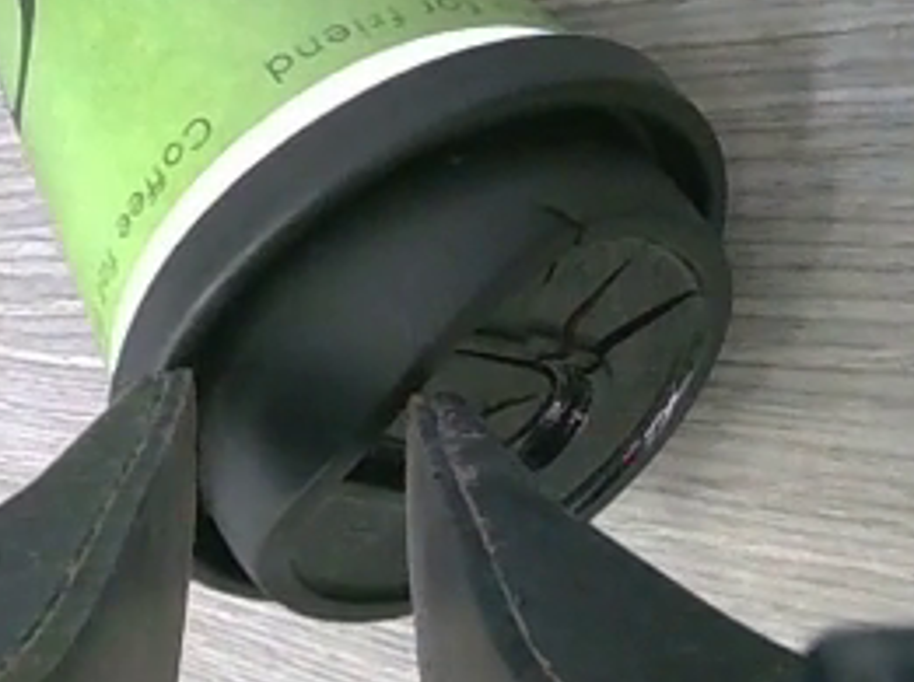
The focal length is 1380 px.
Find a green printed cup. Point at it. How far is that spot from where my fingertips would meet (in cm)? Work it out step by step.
Where the fingertips would meet: pixel (294, 433), depth ≈ 14.9 cm
Green printed cup: pixel (341, 180), depth ≈ 14.1 cm
Forward = object depth - fingertip depth = 14.1 - 14.9 = -0.8 cm
Right of the fingertips ≈ 0.5 cm
Down from the fingertips ≈ -2.7 cm
Straight-line distance = sqrt(forward^2 + right^2 + down^2) = sqrt((-0.8)^2 + 0.5^2 + (-2.7)^2) = 2.9 cm
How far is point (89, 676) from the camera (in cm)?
8.2
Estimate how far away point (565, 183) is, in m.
0.144
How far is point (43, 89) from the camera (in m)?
0.188
